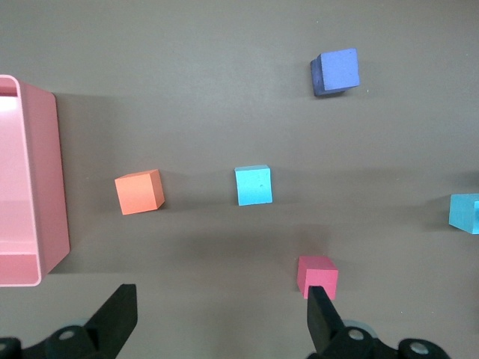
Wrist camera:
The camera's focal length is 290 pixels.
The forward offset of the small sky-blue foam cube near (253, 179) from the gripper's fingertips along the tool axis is 32.5cm.
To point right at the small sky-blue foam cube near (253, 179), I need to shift 2.9cm right and 4.0cm up.
